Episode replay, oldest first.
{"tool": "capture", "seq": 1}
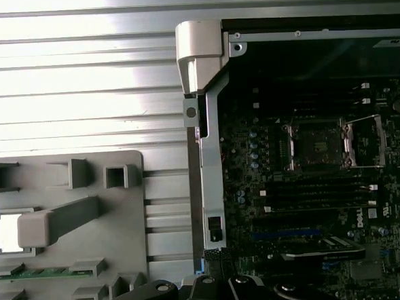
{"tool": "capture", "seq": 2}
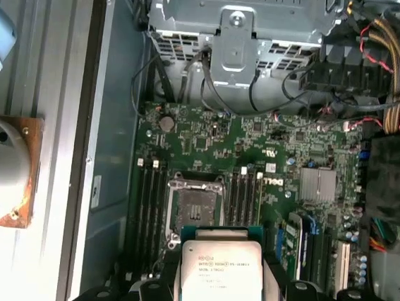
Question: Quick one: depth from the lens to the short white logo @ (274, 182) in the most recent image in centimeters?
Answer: 37.5

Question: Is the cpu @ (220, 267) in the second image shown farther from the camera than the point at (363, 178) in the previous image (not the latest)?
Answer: No

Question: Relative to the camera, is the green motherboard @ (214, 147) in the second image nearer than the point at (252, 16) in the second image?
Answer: No

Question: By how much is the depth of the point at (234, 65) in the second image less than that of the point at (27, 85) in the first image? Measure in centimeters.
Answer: 8.5

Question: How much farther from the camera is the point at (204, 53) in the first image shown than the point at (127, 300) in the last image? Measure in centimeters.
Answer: 11.2

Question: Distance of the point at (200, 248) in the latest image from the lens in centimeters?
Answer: 14.8

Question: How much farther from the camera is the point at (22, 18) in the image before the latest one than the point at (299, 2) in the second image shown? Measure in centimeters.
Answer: 8.9

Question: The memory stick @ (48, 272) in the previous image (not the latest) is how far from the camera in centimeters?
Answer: 35.0

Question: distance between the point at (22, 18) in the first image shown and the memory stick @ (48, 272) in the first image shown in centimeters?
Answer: 36.0

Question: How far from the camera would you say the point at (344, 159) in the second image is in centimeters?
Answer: 37.3

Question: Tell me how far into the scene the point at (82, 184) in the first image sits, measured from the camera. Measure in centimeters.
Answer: 36.0

